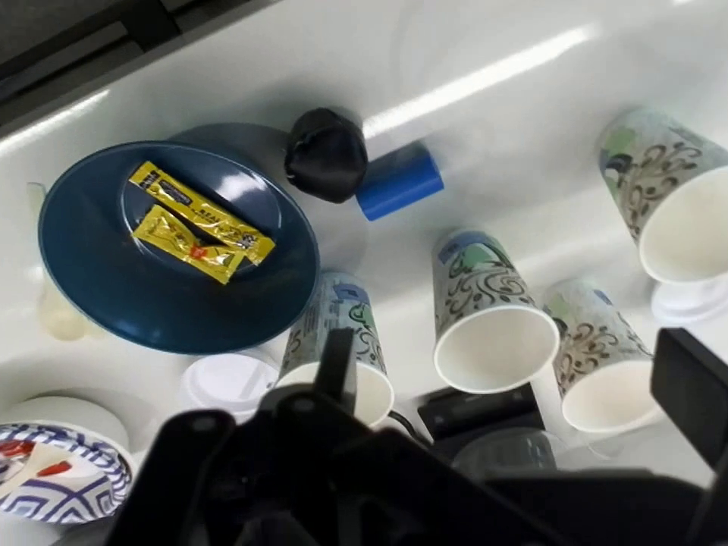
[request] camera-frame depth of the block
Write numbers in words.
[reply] fifteen inches
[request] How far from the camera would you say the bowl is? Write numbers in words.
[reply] fifteen inches
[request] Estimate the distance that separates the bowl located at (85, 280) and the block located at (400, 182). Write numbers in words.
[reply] nine inches
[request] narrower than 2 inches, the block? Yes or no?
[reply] no
